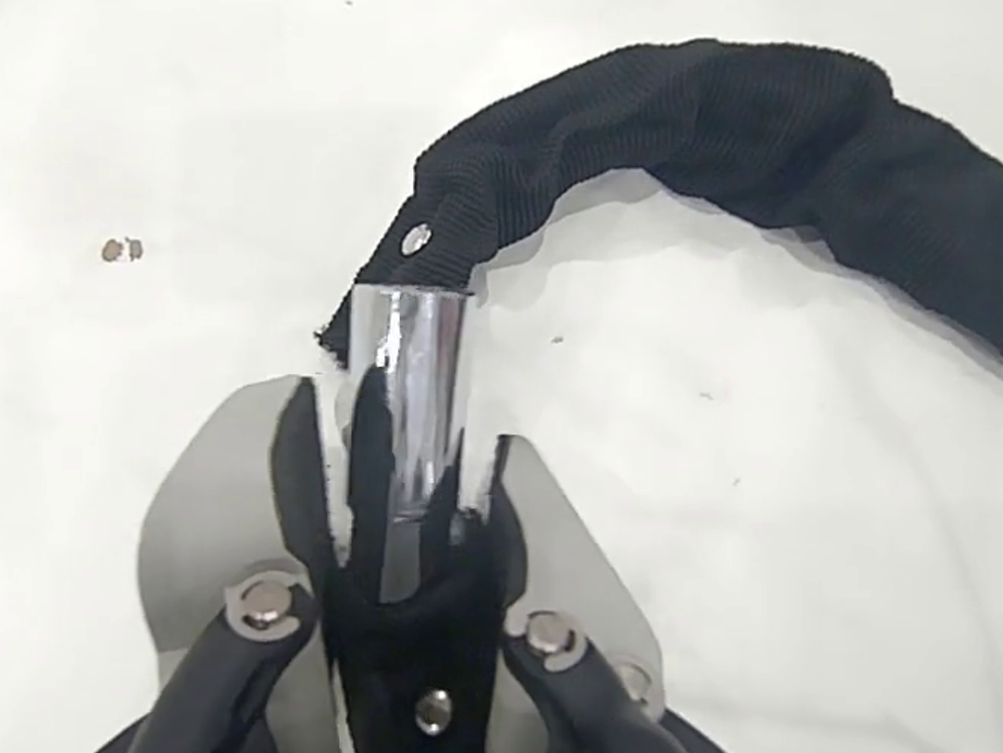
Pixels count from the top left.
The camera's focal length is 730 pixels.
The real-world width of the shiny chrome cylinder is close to 18 mm.
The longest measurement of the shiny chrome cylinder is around 48 mm.
